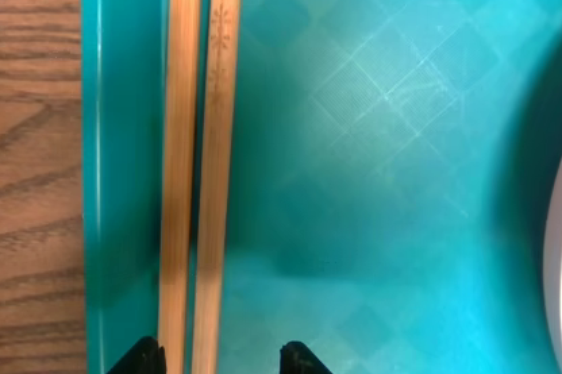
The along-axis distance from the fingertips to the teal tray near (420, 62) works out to 4.3 centimeters.
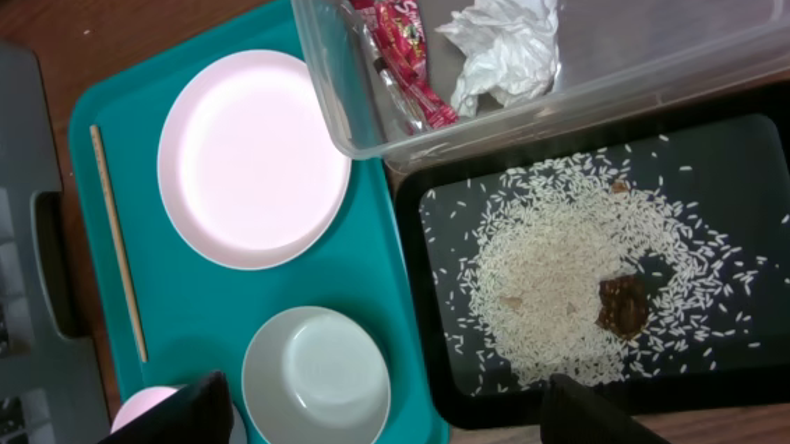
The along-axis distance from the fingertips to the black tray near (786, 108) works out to 22.1 centimeters.
